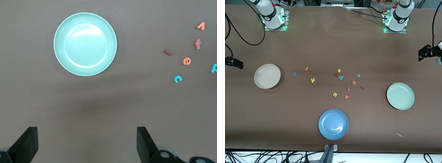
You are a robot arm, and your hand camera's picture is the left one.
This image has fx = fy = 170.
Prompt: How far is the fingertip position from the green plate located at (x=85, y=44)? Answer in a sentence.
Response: Right now, the green plate located at (x=85, y=44) is 16 in from the gripper tips.

